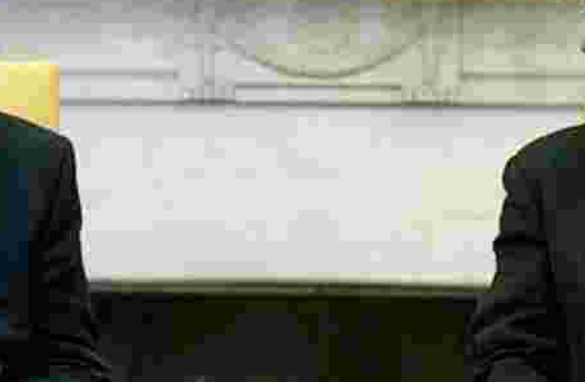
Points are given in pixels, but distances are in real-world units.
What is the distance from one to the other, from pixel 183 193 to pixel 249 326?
315 mm

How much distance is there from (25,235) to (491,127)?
1.97 metres

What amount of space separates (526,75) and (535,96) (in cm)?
5

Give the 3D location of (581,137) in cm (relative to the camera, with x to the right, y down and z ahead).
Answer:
(41, -7, 354)

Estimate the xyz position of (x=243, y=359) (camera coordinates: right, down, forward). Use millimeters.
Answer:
(-103, 355, 5331)

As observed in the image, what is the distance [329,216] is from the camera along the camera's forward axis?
5.31 metres

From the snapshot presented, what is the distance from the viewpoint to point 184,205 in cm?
533

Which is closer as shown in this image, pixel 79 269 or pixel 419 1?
pixel 79 269

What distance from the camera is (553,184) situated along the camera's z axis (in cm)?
350

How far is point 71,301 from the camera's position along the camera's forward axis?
3505 mm

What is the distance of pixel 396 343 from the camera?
5.32m

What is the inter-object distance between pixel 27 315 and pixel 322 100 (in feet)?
6.15

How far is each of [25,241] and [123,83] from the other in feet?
6.07

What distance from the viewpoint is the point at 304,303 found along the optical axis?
5.33 m

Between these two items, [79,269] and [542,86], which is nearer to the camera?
[79,269]

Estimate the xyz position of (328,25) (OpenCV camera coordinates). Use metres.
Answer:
(0.07, -0.35, 5.27)

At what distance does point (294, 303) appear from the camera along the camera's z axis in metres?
5.34

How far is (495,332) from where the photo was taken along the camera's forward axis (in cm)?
342

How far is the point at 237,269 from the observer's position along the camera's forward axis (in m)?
5.30

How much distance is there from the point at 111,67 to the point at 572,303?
2.09m
